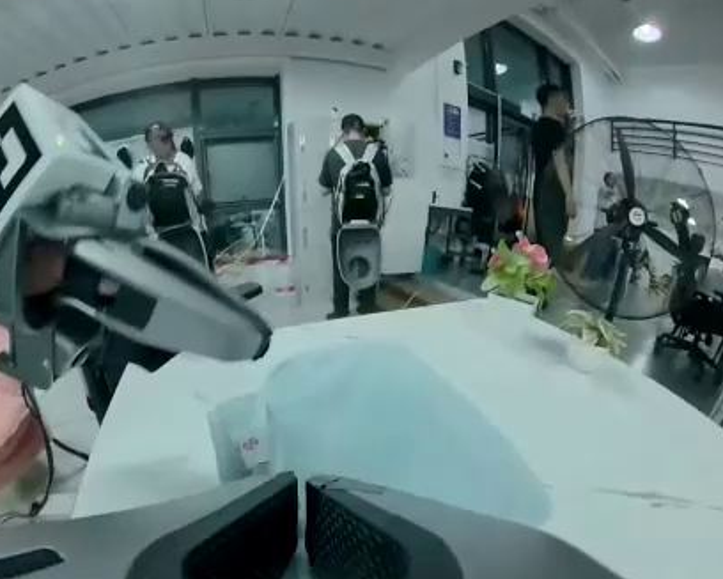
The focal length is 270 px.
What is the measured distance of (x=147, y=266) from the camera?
0.342 feet

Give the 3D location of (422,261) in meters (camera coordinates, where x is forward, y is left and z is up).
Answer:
(3.169, -0.702, 0.331)

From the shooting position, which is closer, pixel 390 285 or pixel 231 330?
pixel 231 330

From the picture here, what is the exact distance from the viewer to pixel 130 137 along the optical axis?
2.16m

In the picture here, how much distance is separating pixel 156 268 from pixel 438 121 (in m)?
3.94

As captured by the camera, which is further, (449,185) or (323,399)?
(449,185)

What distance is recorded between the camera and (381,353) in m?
0.34

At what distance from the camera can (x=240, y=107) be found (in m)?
2.64

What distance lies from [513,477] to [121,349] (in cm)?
28.9

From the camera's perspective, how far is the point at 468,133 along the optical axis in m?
3.80

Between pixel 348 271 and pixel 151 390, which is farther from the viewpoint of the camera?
pixel 348 271

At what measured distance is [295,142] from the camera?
7.737 ft

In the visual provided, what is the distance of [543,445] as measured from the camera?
20.0 cm

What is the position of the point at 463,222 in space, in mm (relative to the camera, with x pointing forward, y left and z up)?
(3596, -1345, 902)

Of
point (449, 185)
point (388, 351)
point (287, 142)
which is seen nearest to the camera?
point (388, 351)

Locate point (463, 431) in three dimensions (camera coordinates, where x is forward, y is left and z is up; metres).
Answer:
(0.214, -0.094, -0.119)

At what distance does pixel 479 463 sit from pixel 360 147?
88.43 inches

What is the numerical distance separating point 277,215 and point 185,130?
4.699 ft

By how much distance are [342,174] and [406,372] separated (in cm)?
199.1

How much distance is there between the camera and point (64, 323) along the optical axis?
8.5cm

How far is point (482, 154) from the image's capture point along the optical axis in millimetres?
3925

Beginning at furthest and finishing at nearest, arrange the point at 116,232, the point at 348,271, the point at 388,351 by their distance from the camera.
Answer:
the point at 348,271 > the point at 388,351 > the point at 116,232

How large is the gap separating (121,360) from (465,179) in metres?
4.15
